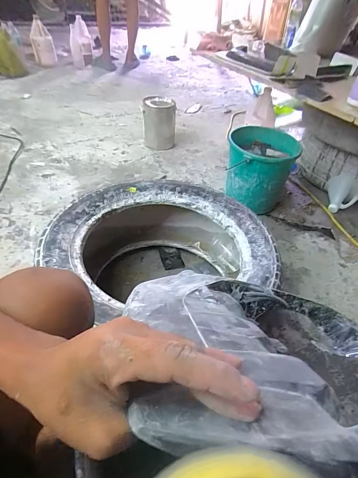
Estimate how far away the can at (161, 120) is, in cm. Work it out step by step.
Opposite edges: (158, 95), (158, 151)
True size ≈ 28.1 cm
Size in the image = 151 - 95 = 56 px
Focal length ≈ 290 px
Distance = focal length × true size / size in the image = 290 × 28.1 / 56 = 145.5 cm
